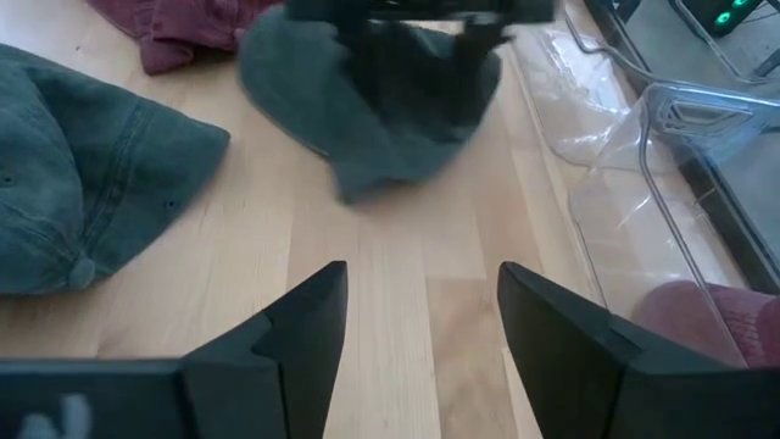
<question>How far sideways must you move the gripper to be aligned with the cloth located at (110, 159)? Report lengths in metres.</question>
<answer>Left: 0.189 m</answer>
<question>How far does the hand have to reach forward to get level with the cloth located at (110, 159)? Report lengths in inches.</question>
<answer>6.0 in</answer>
